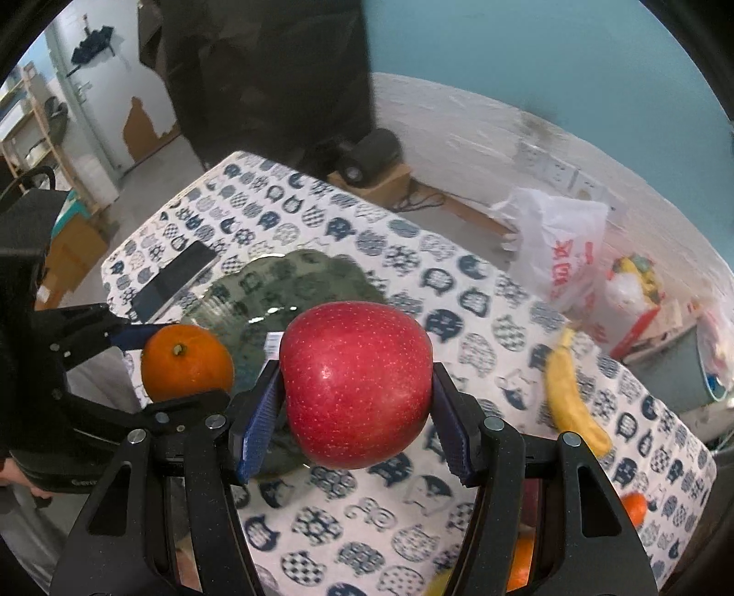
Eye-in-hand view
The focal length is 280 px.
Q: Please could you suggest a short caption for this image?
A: Two grippers holding an apple and an orange
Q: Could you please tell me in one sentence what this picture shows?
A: A black gripper holds a red apple above a table with a patterned white cloth, while another gripper holds an orange over a green glass plate.
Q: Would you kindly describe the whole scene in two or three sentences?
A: In the foreground, a black gripper holds a shiny red apple over a table covered with a white cloth printed with dark cat-like shapes, and a second gripper on the left holds an orange. A green glass plate, a phone and a banana lie on the table, with more fruit partly hidden near the bottom. Behind the table are plastic bags, a blue and white wall, and a door with a small dark umbrella hanging on it.
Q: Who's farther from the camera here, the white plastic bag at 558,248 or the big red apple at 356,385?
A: It would be the white plastic bag.
